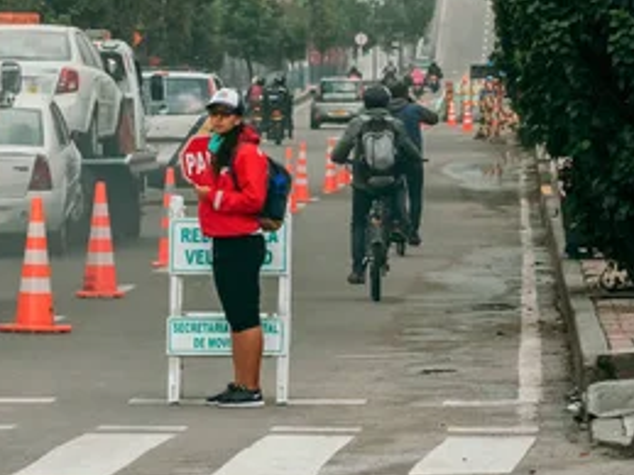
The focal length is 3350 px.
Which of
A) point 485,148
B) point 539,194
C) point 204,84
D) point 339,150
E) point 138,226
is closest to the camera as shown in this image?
point 339,150

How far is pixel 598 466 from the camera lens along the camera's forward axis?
47.0 feet

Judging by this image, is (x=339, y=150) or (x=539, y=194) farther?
(x=539, y=194)

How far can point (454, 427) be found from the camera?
16.9 metres

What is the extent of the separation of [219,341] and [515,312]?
7.59m

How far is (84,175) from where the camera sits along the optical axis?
37318mm

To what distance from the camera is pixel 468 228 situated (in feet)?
128

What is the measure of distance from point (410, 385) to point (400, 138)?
9.13 meters

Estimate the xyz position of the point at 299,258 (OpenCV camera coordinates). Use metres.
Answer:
(-0.17, 0.21, 33.85)

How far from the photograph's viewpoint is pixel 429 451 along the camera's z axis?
51.2 ft

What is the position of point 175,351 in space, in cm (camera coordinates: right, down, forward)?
(-78, 63, 1848)

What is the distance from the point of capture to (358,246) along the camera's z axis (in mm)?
28210

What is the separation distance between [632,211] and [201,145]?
5928 mm

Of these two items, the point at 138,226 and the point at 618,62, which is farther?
the point at 138,226

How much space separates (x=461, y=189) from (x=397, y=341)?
27.9 m

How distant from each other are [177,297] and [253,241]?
0.86m

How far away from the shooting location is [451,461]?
15.0 meters

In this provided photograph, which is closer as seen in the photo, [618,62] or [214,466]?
[214,466]

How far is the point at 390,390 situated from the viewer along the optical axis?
63.1 feet

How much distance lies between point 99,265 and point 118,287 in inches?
51.3

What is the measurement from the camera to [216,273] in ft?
59.9

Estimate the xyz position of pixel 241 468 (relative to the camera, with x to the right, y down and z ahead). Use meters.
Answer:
(-0.33, 1.02, 14.76)

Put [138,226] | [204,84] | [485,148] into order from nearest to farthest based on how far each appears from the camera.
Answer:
[138,226] → [204,84] → [485,148]
